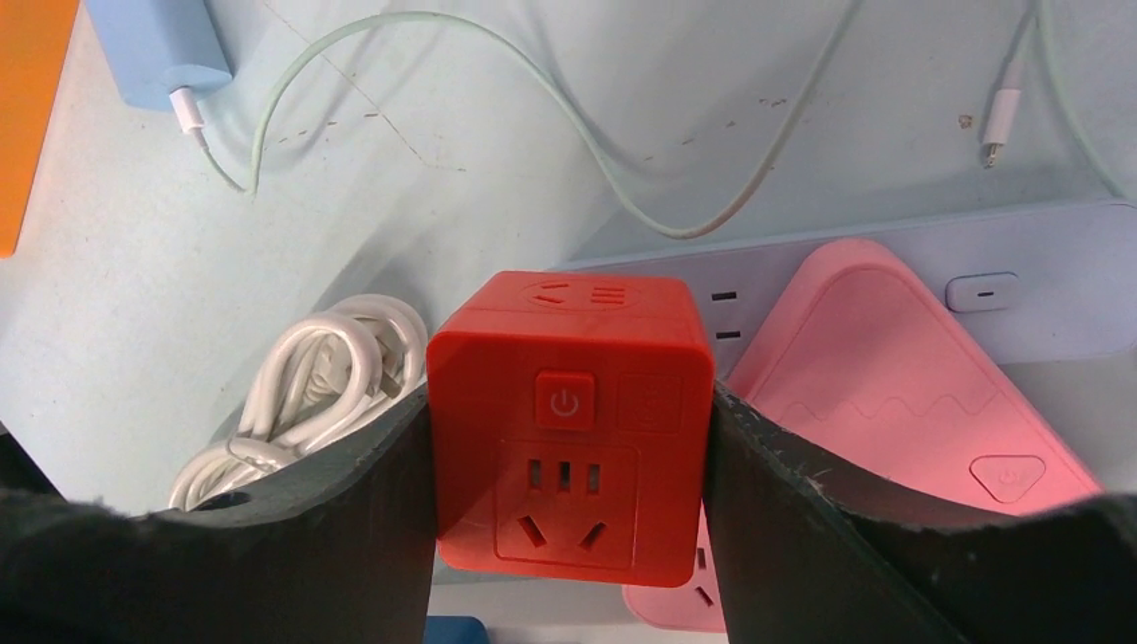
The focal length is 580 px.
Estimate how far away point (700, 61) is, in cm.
19.6
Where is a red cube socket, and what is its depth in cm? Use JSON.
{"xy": [570, 362], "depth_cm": 11.4}
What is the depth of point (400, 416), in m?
0.113
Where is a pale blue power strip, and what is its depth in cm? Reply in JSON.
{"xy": [164, 52], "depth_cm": 22.8}
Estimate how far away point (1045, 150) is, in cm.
17.4
